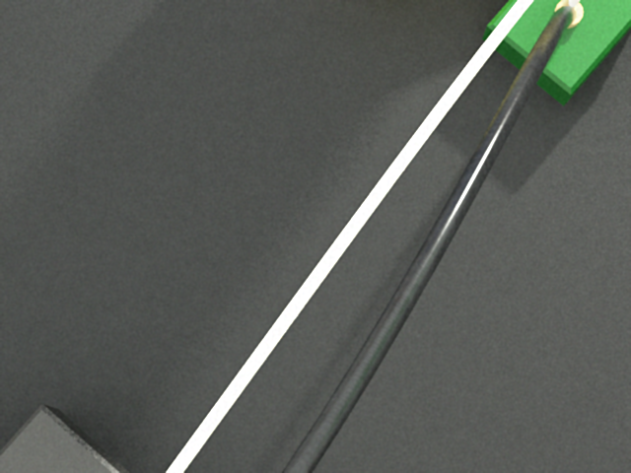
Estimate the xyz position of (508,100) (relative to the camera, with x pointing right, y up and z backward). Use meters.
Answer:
(0.078, 0.056, -0.633)

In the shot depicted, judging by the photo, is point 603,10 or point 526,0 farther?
point 603,10

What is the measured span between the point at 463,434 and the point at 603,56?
0.621 feet

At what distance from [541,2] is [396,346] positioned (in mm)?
176

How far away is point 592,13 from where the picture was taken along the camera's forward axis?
73.4 cm

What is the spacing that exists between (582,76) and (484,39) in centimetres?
5.4

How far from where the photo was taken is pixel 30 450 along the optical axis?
680mm

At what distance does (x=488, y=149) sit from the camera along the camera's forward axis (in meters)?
0.61

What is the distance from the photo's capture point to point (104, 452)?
70.9 centimetres

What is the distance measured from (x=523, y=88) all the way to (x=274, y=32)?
0.16 meters

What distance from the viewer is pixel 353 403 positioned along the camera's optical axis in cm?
54.5

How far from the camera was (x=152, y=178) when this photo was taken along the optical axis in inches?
29.43

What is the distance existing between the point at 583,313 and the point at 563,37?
0.13m

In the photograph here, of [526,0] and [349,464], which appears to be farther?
[349,464]

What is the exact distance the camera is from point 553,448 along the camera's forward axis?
726mm

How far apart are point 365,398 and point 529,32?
0.19 meters

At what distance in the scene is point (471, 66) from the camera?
0.61 metres

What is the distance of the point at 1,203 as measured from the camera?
2.447 ft

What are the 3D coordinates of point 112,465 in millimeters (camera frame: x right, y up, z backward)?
(-89, -101, -685)

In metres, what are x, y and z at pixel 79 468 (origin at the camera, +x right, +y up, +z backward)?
(-0.103, -0.101, -0.678)
